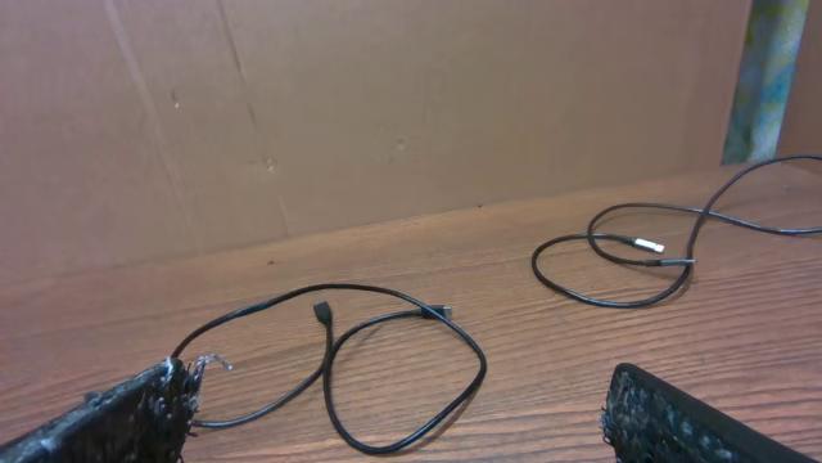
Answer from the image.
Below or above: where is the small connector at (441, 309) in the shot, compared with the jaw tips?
above
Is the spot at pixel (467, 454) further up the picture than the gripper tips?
no
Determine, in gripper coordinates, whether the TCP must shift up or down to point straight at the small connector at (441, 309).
down
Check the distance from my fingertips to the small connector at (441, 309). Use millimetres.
319
